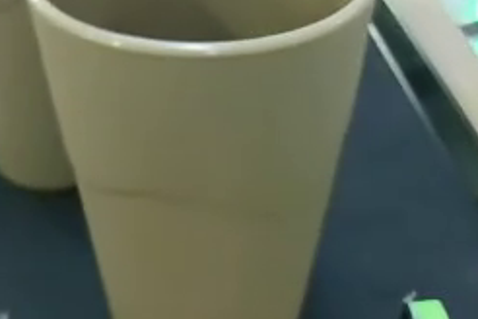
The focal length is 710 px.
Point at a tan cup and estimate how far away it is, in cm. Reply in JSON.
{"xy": [203, 18], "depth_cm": 22.5}
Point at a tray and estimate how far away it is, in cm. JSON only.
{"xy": [8, 251], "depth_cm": 30.4}
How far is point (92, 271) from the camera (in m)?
0.294
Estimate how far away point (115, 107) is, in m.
0.154
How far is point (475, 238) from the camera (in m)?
0.293
